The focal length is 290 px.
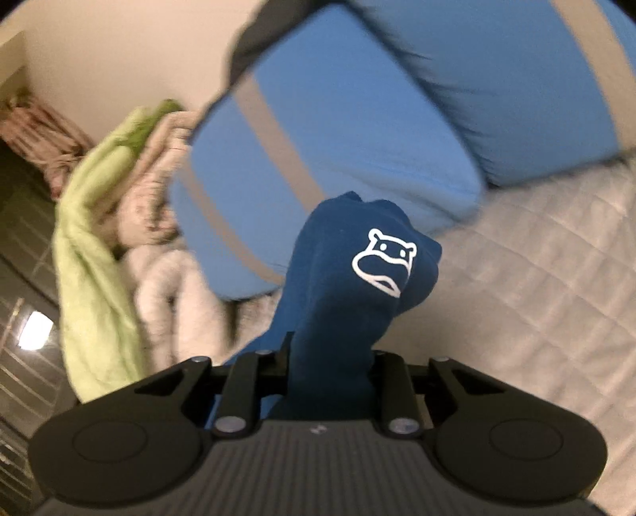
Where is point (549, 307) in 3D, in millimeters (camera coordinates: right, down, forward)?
(186, 30, 180)

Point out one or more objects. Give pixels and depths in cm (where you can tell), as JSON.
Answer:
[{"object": "green blanket", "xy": [95, 246], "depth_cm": 49.4}, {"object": "garment", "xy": [350, 278]}, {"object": "white hippo logo", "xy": [384, 262]}, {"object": "bed", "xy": [537, 302], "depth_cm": 19.2}]

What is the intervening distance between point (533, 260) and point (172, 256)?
0.635 meters

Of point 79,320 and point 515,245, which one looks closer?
point 515,245

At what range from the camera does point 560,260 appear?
18.8 centimetres

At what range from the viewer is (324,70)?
0.877 ft

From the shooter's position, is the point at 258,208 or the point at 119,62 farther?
the point at 119,62

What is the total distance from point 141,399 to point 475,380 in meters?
0.092

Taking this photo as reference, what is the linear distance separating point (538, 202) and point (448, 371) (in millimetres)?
253

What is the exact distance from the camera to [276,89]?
0.305 metres

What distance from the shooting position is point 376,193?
31.4 cm

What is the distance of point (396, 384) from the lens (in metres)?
0.075

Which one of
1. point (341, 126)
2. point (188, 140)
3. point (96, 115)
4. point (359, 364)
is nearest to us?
point (359, 364)

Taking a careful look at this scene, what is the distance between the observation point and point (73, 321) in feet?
1.392

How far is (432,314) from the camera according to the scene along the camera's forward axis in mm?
290

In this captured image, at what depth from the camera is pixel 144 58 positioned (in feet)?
2.052

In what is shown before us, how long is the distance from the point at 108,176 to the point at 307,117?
0.549 m

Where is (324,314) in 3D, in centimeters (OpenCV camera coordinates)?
(0.3, 1.3, 8.8)
